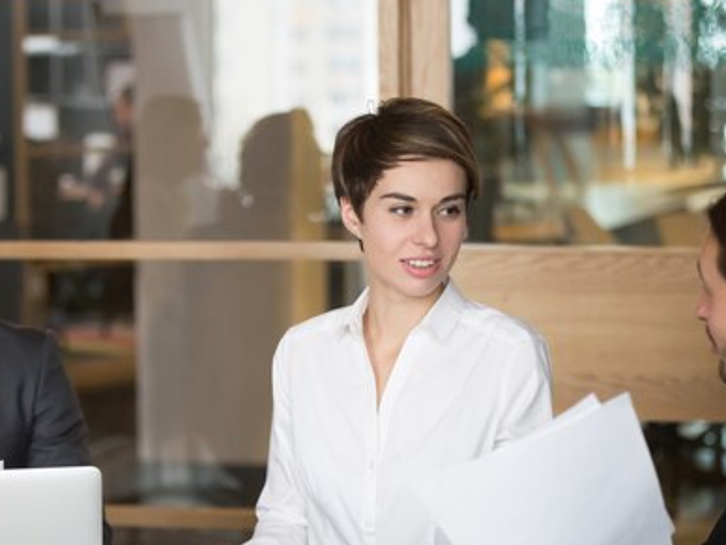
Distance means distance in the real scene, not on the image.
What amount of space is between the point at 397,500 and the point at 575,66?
5.12 ft

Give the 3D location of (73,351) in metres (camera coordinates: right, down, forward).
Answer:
(-0.78, 0.21, 4.62)

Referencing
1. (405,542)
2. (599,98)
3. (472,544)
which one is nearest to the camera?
(472,544)

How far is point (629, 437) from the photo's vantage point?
1.99m

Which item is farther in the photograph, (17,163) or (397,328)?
(17,163)

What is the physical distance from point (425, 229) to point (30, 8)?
6.49 feet

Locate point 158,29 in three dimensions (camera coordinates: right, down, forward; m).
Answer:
(-0.53, -0.63, 4.43)

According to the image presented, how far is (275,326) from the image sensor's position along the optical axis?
14.2 feet

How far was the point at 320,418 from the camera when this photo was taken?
113 inches

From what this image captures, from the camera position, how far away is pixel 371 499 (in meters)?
2.81

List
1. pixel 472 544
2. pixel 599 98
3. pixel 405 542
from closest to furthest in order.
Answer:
pixel 472 544 → pixel 405 542 → pixel 599 98

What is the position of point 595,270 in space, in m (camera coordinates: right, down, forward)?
(0.53, 0.00, 3.94)

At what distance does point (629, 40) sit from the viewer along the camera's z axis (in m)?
4.00

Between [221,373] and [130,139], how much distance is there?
0.65 meters

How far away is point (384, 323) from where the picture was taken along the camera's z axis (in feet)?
9.48

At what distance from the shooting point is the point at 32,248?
14.2 ft

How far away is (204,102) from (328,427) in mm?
1741

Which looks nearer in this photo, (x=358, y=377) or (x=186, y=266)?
(x=358, y=377)

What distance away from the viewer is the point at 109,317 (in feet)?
14.7

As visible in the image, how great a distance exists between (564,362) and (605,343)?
103 millimetres

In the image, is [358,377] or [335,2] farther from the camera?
[335,2]

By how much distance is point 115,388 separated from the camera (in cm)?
454

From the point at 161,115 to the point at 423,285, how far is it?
1.82 meters
